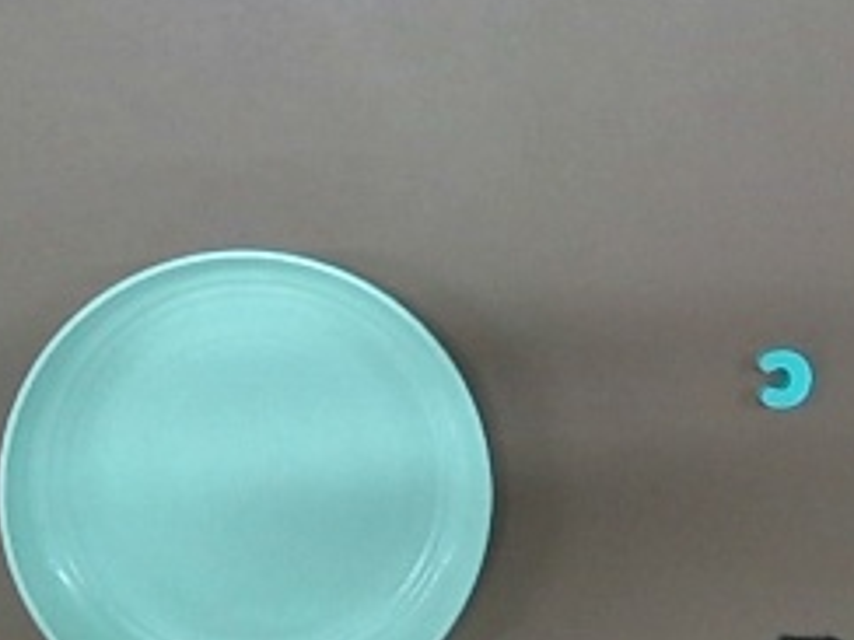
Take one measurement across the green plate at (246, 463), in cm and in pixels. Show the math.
Actual span ≈ 19.8 cm
Edges: (1, 493), (491, 493)
Span in pixels = 491 - 1 = 490 px
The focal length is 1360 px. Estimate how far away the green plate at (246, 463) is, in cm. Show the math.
Depth = focal length × actual span / span in pixels = 1360 × 19.8 / 490 = 55.0 cm
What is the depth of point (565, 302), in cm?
56.8
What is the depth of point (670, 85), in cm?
56.6
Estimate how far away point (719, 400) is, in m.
0.571
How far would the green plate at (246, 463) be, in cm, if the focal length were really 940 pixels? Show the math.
Depth = focal length × actual span / span in pixels = 940 × 19.8 / 490 = 38.0 cm
